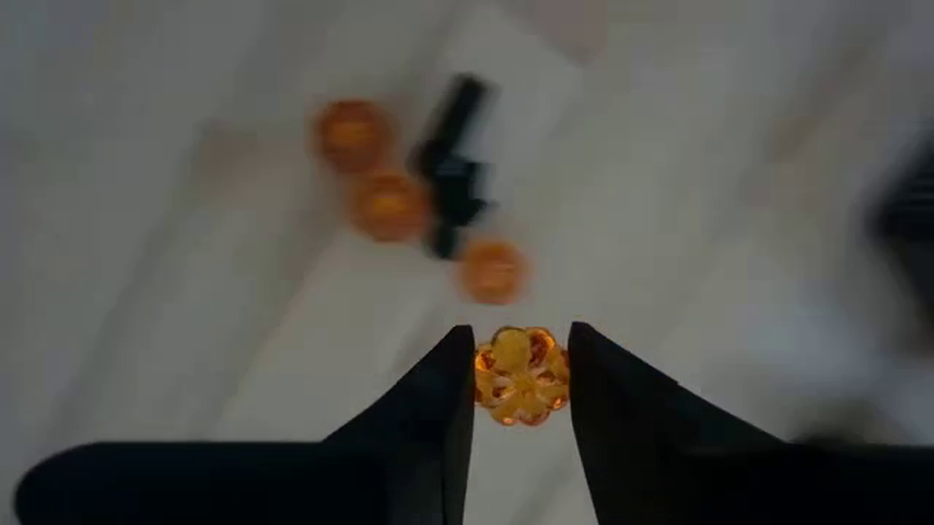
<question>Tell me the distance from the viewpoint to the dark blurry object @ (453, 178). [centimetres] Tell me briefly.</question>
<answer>Its depth is about 15.0cm.</answer>
